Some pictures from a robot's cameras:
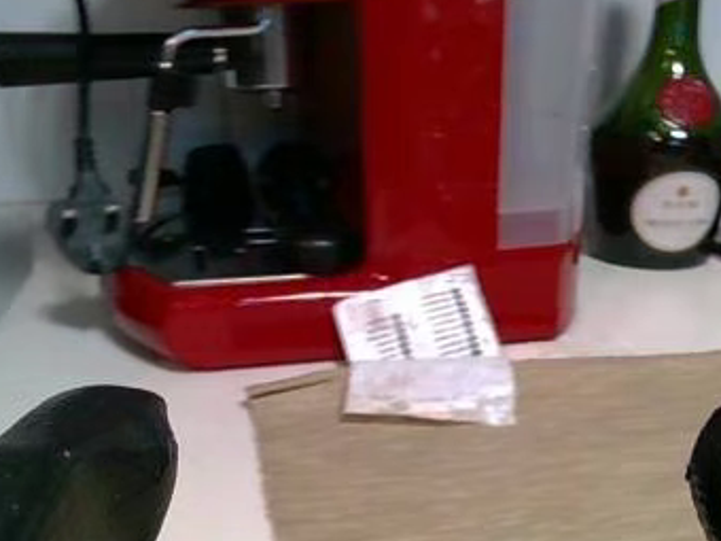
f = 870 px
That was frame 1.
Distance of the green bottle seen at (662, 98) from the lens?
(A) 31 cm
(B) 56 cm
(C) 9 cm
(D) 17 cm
(B) 56 cm
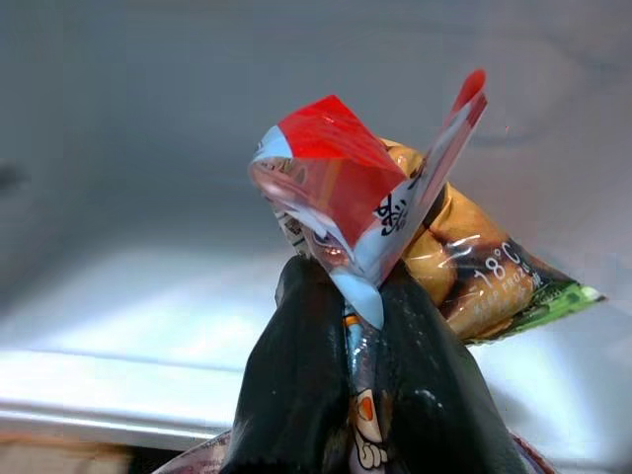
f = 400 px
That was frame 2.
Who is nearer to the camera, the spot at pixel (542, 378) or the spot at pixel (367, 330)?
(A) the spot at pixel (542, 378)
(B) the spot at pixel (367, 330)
(B) the spot at pixel (367, 330)
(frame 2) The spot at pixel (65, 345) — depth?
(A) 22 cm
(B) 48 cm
(A) 22 cm
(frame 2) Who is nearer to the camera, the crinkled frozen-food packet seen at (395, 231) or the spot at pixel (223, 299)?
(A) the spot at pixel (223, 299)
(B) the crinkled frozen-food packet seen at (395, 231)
(B) the crinkled frozen-food packet seen at (395, 231)
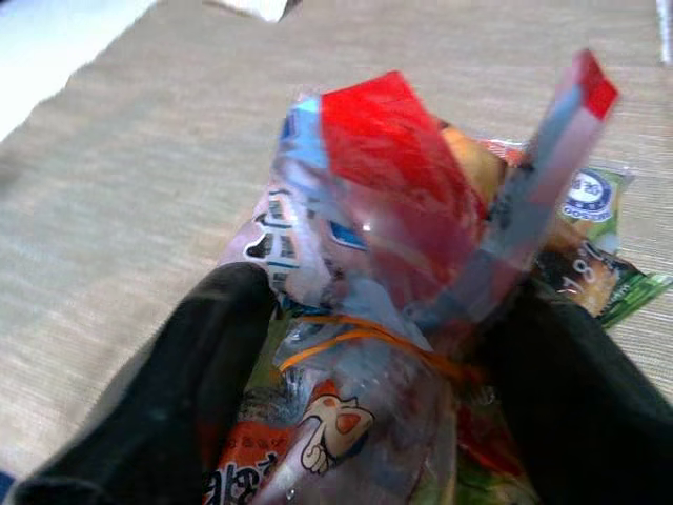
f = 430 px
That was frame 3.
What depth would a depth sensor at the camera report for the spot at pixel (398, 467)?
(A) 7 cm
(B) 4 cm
(A) 7 cm
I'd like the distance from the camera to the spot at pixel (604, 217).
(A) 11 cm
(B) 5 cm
(A) 11 cm
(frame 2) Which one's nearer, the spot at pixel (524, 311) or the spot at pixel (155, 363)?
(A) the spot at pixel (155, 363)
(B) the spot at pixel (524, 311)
(B) the spot at pixel (524, 311)
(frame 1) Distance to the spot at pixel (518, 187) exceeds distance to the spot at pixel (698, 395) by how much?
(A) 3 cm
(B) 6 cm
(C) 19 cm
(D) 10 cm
(B) 6 cm
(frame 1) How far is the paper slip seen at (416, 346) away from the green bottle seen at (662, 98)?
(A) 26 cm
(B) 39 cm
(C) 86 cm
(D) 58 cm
(A) 26 cm
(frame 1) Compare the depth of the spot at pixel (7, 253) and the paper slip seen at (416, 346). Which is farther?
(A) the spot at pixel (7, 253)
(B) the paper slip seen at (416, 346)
(A) the spot at pixel (7, 253)
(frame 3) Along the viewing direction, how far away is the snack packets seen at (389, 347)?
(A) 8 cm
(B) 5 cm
(A) 8 cm
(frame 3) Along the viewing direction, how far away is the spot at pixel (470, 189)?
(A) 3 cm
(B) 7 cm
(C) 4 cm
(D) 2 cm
(B) 7 cm
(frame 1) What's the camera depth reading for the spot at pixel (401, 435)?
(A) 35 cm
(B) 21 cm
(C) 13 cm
(A) 35 cm
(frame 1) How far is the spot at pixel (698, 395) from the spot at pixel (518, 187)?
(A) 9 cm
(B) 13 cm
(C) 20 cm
(B) 13 cm
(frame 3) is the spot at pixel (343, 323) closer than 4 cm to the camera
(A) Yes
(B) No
(B) No
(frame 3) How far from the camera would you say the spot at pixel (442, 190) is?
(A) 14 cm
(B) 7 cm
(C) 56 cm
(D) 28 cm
(B) 7 cm
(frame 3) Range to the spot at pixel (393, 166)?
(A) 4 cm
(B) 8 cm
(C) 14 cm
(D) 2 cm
(B) 8 cm
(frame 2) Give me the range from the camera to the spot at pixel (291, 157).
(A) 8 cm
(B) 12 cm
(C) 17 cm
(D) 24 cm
(A) 8 cm
